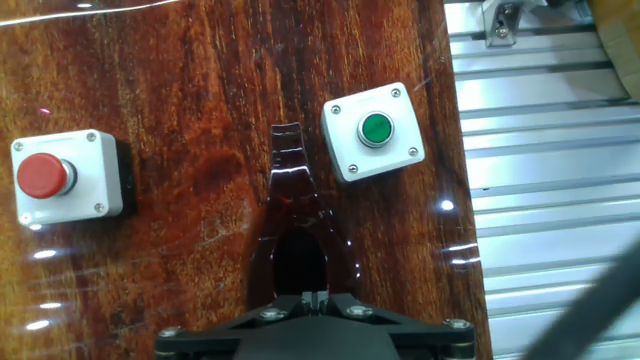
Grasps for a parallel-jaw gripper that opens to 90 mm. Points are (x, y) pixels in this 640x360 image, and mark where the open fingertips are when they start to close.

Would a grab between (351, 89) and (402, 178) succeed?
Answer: Yes

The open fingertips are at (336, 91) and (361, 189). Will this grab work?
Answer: Yes

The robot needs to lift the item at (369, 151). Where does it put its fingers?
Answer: [[321, 148], [419, 121]]

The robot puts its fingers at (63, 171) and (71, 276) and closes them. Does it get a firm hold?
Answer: No

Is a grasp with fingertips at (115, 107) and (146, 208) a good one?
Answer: No

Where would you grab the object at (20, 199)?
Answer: [[45, 125], [73, 229]]

